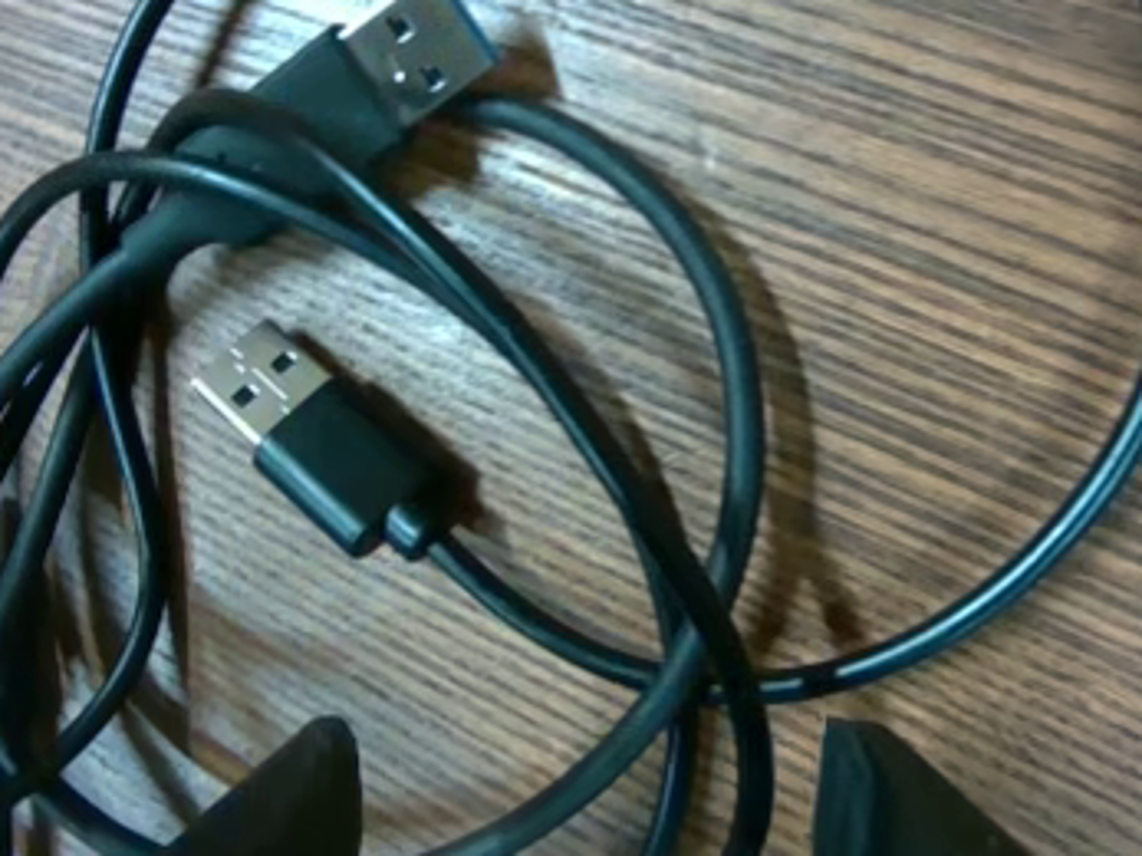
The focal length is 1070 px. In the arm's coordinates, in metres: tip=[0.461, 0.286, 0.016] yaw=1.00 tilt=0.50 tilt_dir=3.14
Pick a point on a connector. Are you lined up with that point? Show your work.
Connector: pixel (340, 459)
Where the gripper would land: (639, 726)
Gap right in the image ≈ -0.035 m
Gap up in the image ≈ 0.026 m
Image right, in the arm's axes = (cos(yaw), sin(yaw)) = (cos(1.00), sin(1.00)) = (0.540, 0.841)
Image up, in the arm's axes = (-sin(yaw), cos(yaw)) = (-0.841, 0.540)
Move = gap right * image right + gap up * image up = -0.035 * (0.540, 0.841) + 0.026 * (-0.841, 0.540) = (-0.041, -0.015) m
Goal = tip + move = (0.461, 0.286) + (-0.041, -0.015) = (0.420, 0.271) m
Distance to move = sqrt((-0.041)^2 + (-0.015)^2) = 0.044 m
Lined up (within 0.02 m)? 0.044 >= 0.02, so no
